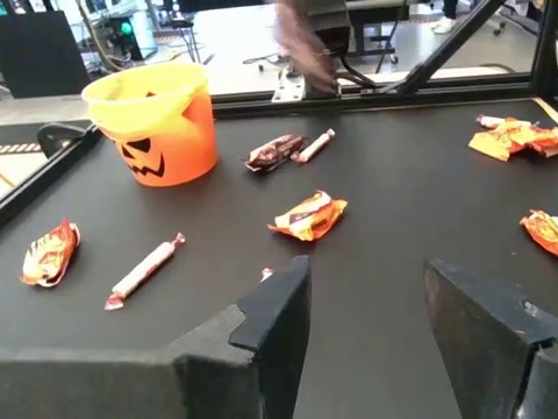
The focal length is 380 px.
how wide the shiny orange-red packet at 52,249 is, in centimeters? Format: JSON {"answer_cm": 4.2}
